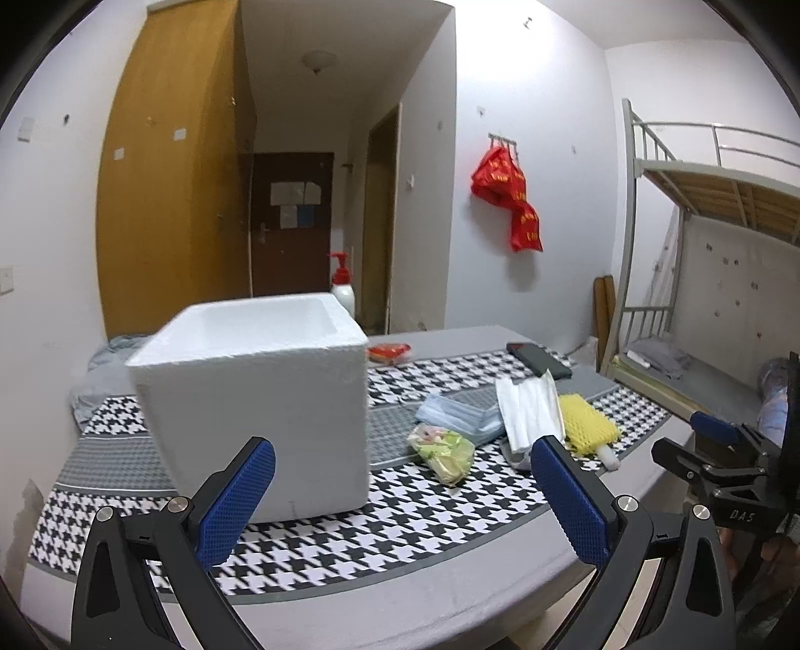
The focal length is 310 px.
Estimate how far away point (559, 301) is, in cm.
192.1
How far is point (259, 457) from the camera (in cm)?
9.6
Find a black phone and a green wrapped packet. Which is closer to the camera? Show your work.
Black phone: at (538, 358), depth ≈ 58.0 cm
Green wrapped packet: at (443, 450), depth ≈ 29.9 cm
Depths: 29.9 < 58.0
Closer: green wrapped packet
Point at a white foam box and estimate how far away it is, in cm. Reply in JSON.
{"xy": [260, 400], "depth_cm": 18.8}
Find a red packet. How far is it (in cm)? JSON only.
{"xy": [390, 353], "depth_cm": 55.3}
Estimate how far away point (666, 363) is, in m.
1.167
